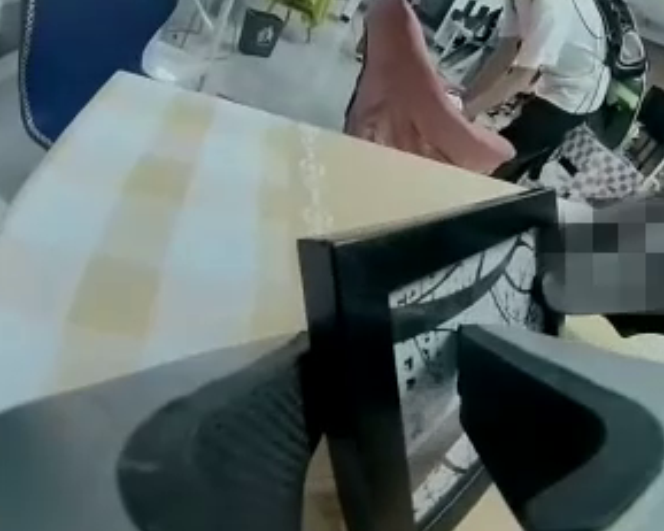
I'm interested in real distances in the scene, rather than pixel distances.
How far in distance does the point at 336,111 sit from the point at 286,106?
1.248ft

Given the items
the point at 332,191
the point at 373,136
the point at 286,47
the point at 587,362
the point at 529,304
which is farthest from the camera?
the point at 286,47

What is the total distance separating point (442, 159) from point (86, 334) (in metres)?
1.253

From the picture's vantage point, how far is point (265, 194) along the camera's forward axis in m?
0.210

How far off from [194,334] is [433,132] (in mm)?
1146

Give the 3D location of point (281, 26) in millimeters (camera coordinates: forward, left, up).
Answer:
(2061, 417, 1636)

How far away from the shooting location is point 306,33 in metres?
3.011

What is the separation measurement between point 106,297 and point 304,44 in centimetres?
329.7

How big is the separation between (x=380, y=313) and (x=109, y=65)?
2.920 ft

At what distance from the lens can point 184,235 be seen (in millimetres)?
169

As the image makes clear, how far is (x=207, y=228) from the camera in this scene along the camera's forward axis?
0.177 m

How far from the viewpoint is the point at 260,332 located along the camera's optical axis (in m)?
0.158

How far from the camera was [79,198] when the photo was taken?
0.153m

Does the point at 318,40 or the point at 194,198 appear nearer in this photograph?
the point at 194,198

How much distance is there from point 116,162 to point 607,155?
2962mm

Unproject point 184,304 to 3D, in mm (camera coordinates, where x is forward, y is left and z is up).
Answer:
(151, 62, -18)

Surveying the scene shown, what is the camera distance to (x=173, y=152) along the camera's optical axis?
198mm

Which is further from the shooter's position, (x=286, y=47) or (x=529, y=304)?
(x=286, y=47)

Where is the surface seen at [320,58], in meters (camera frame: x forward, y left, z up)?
(2.690, 0.153, 1.788)

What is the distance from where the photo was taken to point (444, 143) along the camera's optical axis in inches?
44.49

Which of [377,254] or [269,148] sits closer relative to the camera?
[377,254]

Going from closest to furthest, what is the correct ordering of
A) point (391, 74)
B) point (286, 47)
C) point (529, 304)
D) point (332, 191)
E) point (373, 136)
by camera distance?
1. point (529, 304)
2. point (332, 191)
3. point (391, 74)
4. point (373, 136)
5. point (286, 47)

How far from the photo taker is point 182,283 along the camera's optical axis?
15.5 cm
